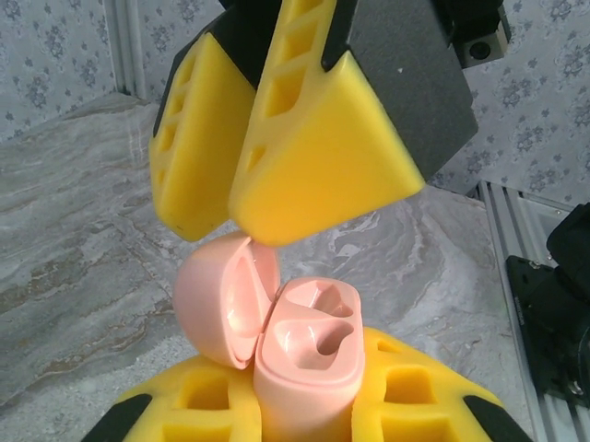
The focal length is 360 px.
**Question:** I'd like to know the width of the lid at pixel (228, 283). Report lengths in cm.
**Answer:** 2.0 centimeters

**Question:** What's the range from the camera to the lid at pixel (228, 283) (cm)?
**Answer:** 6.3 centimeters

